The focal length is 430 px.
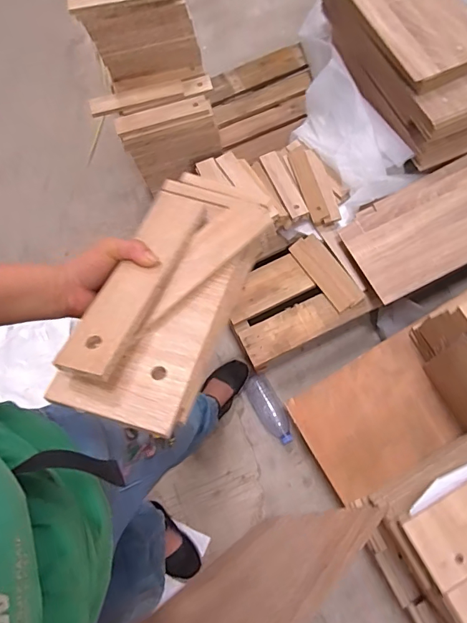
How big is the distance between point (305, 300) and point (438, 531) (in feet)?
2.062

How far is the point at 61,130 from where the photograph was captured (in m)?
1.612

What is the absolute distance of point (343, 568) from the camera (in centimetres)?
61.7

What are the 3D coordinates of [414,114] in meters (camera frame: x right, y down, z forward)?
(0.473, -0.510, 1.106)

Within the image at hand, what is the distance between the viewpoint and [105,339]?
40.8 cm

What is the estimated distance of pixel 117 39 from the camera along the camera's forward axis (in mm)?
1074

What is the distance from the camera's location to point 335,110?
1.230 metres

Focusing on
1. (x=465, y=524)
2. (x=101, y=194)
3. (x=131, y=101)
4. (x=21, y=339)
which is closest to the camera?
(x=465, y=524)

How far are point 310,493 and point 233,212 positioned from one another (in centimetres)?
84.2

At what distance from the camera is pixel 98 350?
40.0 centimetres

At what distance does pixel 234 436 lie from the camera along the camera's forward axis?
1.172m

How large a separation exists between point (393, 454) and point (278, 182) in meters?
0.765

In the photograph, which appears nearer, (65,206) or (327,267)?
(327,267)

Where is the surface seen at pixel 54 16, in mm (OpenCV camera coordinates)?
(-648, -1081, 1698)

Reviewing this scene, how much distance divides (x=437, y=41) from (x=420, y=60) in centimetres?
6.7

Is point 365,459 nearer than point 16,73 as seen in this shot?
Yes

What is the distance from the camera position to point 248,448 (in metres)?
1.157

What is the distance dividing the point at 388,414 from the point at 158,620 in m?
0.692

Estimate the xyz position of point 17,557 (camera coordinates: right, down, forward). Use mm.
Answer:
(-116, 134, 241)

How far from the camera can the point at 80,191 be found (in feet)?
5.132

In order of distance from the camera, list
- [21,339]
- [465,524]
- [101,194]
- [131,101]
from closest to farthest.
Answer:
[465,524] → [21,339] → [131,101] → [101,194]

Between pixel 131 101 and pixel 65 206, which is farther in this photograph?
pixel 65 206

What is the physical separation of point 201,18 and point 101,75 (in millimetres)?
429
